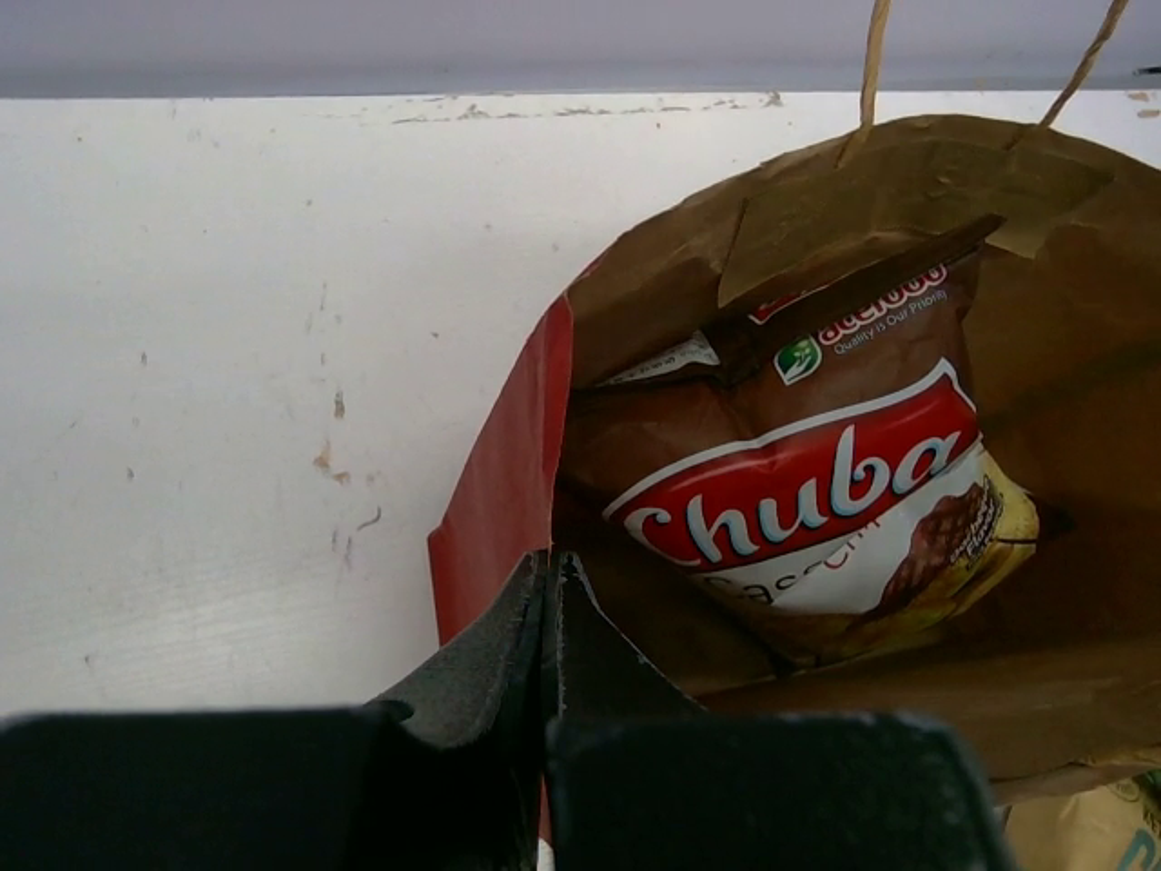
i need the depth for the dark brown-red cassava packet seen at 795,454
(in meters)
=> Close to 0.223 meters.
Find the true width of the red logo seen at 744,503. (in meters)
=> 0.040 meters, roughly.
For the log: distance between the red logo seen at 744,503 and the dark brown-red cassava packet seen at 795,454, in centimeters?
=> Straight line: 2.2 centimeters.
